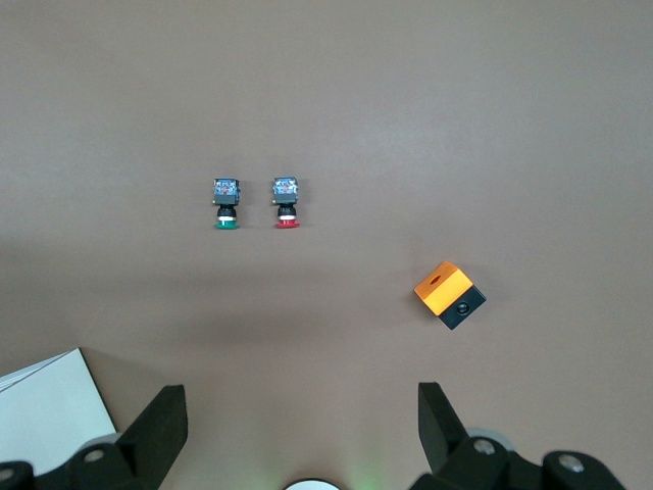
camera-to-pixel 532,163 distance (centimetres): 63.0
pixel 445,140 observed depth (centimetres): 62.9
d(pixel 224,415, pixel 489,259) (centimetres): 53.2
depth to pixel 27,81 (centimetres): 62.9
